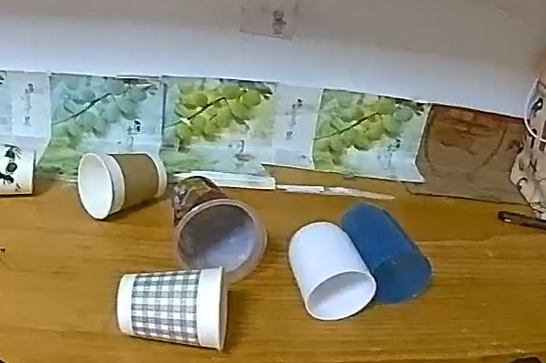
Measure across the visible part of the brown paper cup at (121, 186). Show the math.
Physical size: about 6.5 cm
Opposite edges: (121, 152), (121, 212)
Size in pixels = 212 - 152 = 60 px
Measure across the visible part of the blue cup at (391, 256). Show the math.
Physical size: about 10.9 cm
Opposite edges: (365, 203), (411, 298)
Size in pixels = sqrt((411 - 365)^2 + (298 - 203)^2) = 106 px
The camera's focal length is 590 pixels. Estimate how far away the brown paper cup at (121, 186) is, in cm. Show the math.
Distance = focal length * physical size / size in pixels = 590 * 6.5 / 60 = 63.9 cm
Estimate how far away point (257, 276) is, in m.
0.583
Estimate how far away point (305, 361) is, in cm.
49.0
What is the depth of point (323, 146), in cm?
81.4
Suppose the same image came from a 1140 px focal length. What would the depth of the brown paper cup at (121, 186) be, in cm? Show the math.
Distance = focal length * physical size / size in pixels = 1140 * 6.5 / 60 = 123.5 cm
